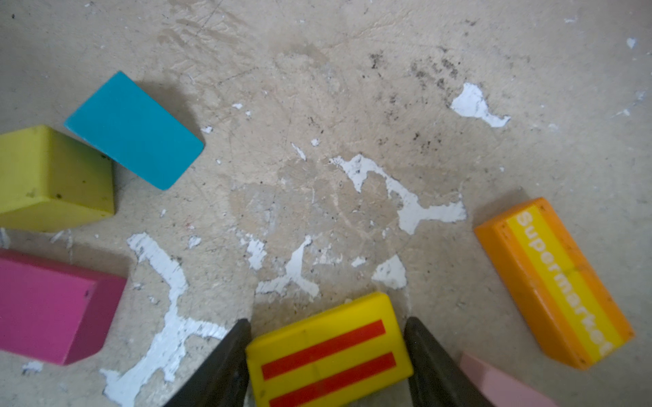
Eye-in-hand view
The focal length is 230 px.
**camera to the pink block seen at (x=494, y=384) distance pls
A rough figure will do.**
Roughly 8 cm

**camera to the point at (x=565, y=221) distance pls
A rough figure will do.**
Roughly 11 cm

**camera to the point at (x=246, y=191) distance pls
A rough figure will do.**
Roughly 11 cm

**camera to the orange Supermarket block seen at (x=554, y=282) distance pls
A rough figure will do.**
Roughly 9 cm

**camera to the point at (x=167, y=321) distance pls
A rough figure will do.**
Roughly 10 cm

